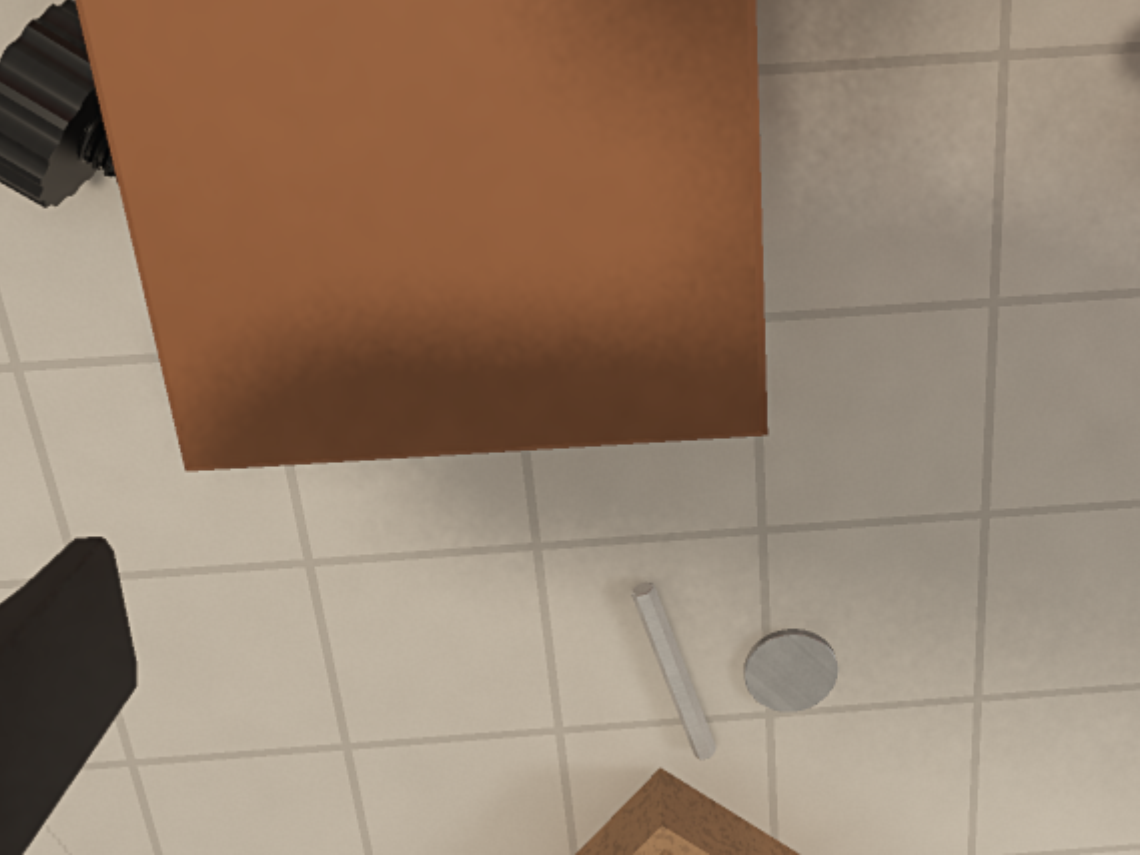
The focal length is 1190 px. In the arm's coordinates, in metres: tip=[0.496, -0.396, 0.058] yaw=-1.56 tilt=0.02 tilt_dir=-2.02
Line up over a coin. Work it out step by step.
Coin: pixel (790, 669)
Going straight down, the gripper lands at: (656, 292)
Gap right in the image ~ 0.025 m
Gap up in the image ~ -0.077 m
Image right, in the arm's axes = (cos(yaw), sin(yaw)) = (cos(-1.56), sin(-1.56)) = (0.011, -1.000)
Image up, in the arm's axes = (-sin(yaw), cos(yaw)) = (1.000, 0.011)
Move = gap right * image right + gap up * image up = 0.025 * (0.011, -1.000) + (-0.077) * (1.000, 0.011) = (-0.077, -0.026) m
Goal = tip + move = (0.496, -0.396) + (-0.077, -0.026) = (0.419, -0.422) m
Length of the move = sqrt((-0.077)**2 + (-0.026)**2) = 0.081 m
Lined up before the move (within 0.02 m)? 0.081 >= 0.02, so no
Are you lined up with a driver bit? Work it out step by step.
Driver bit: pixel (674, 669)
Going straight down, the gripper lands at: (656, 292)
Gap right in the image ~ 0.002 m
Gap up in the image ~ -0.075 m
Image right, in the arm's axes = (cos(yaw), sin(yaw)) = (cos(-1.56), sin(-1.56)) = (0.011, -1.000)
Image up, in the arm's axes = (-sin(yaw), cos(yaw)) = (1.000, 0.011)
Move = gap right * image right + gap up * image up = 0.002 * (0.011, -1.000) + (-0.075) * (1.000, 0.011) = (-0.075, -0.003) m
Goal = tip + move = (0.496, -0.396) + (-0.075, -0.003) = (0.421, -0.399) m
Length of the move = sqrt((-0.075)**2 + (-0.003)**2) = 0.075 m
Lined up (within 0.02 m)? 0.075 >= 0.02, so no
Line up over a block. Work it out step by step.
Block: pixel (439, 177)
Going straight down, the gripper lands at: (656, 292)
Gap right in the image ~ -0.022 m
Gap up in the image ~ 0.039 m
Image right, in the arm's axes = (cos(yaw), sin(yaw)) = (cos(-1.56), sin(-1.56)) = (0.011, -1.000)
Image up, in the arm's axes = (-sin(yaw), cos(yaw)) = (1.000, 0.011)
Move = gap right * image right + gap up * image up = -0.022 * (0.011, -1.000) + 0.039 * (1.000, 0.011) = (0.039, 0.022) m
Goal = tip + move = (0.496, -0.396) + (0.039, 0.022) = (0.535, -0.374) m
Length of the move = sqrt(0.039**2 + 0.022**2) = 0.045 m
Lined up before the move (within 0.02 m)? 0.045 >= 0.02, so no
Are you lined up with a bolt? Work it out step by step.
Bolt: pixel (41, 113)
Going straight down, the gripper lands at: (656, 292)
Gap right in the image ~ -0.084 m
Gap up in the image ~ 0.037 m
Image right, in the arm's axes = (cos(yaw), sin(yaw)) = (cos(-1.56), sin(-1.56)) = (0.011, -1.000)
Image up, in the arm's axes = (-sin(yaw), cos(yaw)) = (1.000, 0.011)
Move = gap right * image right + gap up * image up = -0.084 * (0.011, -1.000) + 0.037 * (1.000, 0.011) = (0.036, 0.084) m
Goal = tip + move = (0.496, -0.396) + (0.036, 0.084) = (0.532, -0.312) m
Length of the move = sqrt(0.036**2 + 0.084**2) = 0.091 m
Lined up (within 0.02 m)? 0.091 >= 0.02, so no
